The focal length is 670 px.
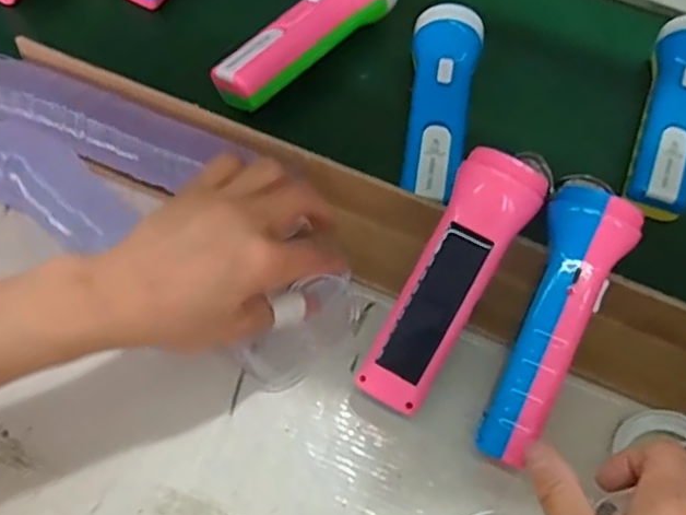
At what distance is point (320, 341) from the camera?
1.405ft

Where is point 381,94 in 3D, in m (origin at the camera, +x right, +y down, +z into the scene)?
(0.036, -0.149, 0.623)

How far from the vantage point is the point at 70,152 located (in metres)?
0.471

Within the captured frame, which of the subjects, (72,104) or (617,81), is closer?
(72,104)

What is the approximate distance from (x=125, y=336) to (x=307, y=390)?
0.426 ft

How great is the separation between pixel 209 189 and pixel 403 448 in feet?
0.619

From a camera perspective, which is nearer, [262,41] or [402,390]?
[402,390]

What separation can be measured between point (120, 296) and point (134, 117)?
0.601ft

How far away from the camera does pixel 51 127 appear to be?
46.7cm

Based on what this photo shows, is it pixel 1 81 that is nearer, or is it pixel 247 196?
pixel 247 196

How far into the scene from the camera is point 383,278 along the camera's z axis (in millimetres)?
446

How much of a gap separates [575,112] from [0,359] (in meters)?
0.440

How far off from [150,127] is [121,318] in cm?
18.1

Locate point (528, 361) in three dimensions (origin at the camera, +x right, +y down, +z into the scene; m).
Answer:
(0.101, 0.057, 0.360)

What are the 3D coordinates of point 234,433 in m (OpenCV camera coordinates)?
(-0.065, 0.106, 0.401)

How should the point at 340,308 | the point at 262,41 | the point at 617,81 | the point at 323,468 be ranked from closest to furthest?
the point at 323,468, the point at 340,308, the point at 262,41, the point at 617,81

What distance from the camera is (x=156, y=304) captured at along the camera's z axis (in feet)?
1.058

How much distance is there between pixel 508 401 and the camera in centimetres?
36.0

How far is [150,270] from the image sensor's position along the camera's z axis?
326 mm

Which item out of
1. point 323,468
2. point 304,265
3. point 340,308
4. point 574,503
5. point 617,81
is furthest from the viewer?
point 617,81

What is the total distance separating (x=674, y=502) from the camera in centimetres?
26.6

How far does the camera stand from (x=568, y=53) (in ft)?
1.883
